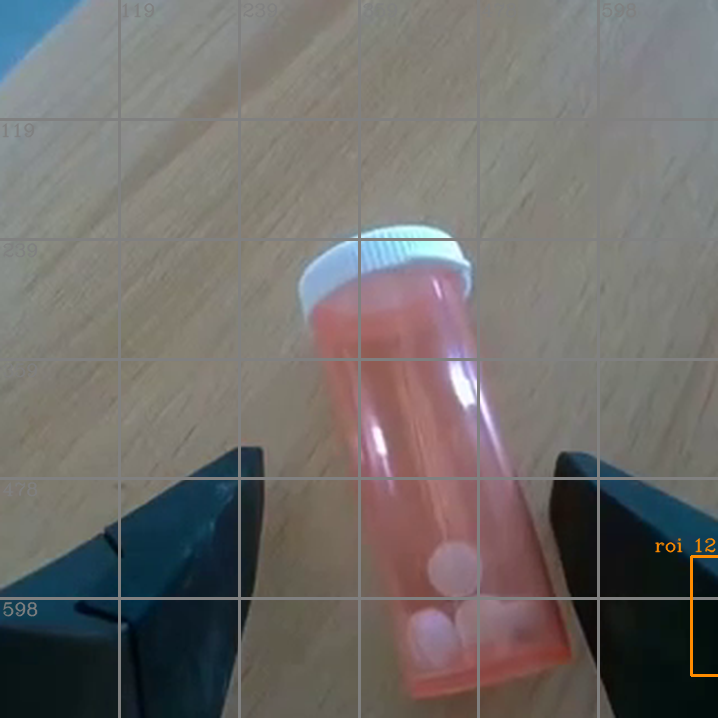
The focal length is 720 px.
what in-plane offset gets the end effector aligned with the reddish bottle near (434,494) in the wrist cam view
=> Right by 0.3 centimeters / down by 0.1 centimeters.
